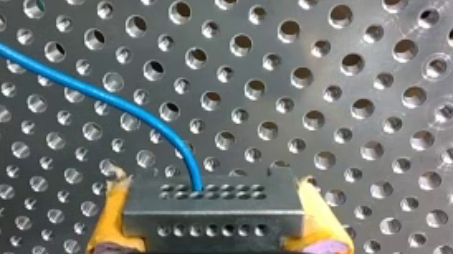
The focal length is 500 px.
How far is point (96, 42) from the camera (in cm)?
22.1
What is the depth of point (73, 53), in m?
0.219
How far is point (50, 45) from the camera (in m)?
0.220
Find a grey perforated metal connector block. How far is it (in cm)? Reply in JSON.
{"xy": [237, 216], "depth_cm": 10.7}
